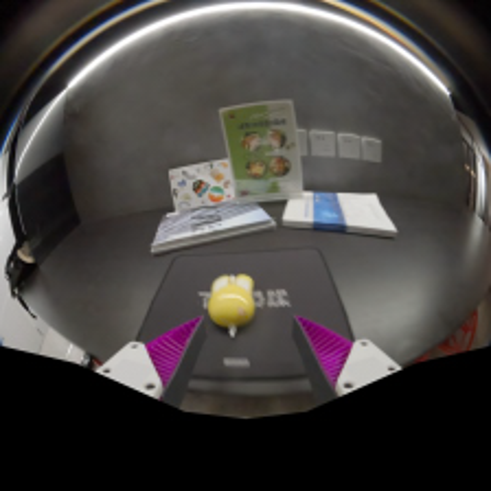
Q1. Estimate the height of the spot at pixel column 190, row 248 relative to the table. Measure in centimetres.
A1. About 0.0 centimeters

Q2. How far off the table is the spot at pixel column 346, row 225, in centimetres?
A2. About 2.0 centimeters

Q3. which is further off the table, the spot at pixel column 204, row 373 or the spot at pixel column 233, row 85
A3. The spot at pixel column 233, row 85

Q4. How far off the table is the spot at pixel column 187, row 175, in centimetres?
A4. About 11.8 centimeters

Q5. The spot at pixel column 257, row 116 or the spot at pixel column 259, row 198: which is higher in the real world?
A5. The spot at pixel column 257, row 116

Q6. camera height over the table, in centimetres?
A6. About 22.2 centimeters

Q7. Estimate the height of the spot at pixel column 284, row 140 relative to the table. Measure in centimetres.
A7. About 20.2 centimeters

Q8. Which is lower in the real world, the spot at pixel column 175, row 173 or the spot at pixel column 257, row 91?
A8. The spot at pixel column 175, row 173

